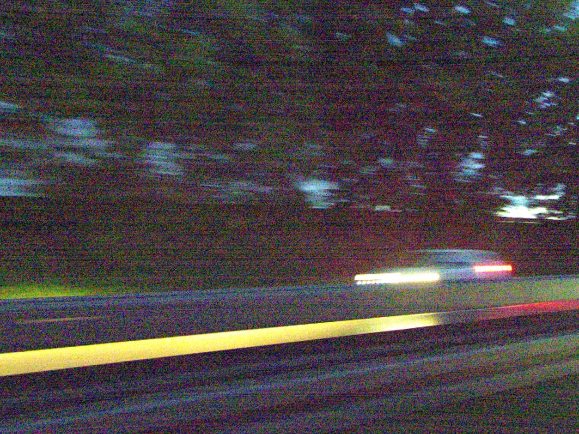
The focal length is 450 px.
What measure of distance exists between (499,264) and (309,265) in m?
7.72

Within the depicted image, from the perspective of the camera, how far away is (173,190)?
16259mm

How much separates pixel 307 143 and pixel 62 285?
9.00m

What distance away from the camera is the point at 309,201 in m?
20.5

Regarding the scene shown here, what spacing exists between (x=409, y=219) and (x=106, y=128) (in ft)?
46.6

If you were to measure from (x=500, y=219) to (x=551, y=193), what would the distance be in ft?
29.6

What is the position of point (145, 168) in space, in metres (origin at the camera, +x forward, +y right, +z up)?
(15.94, -4.94, 1.59)

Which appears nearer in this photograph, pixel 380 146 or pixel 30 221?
pixel 30 221

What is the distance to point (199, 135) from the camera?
18460 millimetres

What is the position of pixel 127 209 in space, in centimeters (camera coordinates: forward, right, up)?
(1557, -546, 22)

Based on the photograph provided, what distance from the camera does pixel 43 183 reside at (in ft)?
50.3

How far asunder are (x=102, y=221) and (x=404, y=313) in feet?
45.4

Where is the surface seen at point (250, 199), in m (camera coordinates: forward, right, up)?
(19.27, -1.63, 0.69)

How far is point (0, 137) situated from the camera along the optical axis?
40.9ft

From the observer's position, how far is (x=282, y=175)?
18.2 m

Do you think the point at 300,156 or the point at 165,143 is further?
the point at 300,156

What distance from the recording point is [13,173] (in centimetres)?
1515

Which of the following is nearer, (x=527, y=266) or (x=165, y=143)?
(x=165, y=143)

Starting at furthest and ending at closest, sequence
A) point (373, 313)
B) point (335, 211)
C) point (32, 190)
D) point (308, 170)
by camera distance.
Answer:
1. point (335, 211)
2. point (308, 170)
3. point (32, 190)
4. point (373, 313)

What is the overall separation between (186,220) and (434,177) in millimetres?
12801

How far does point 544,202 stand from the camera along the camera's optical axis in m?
29.0

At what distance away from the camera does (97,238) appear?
15854 millimetres

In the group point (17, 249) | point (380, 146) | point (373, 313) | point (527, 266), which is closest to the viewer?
point (373, 313)
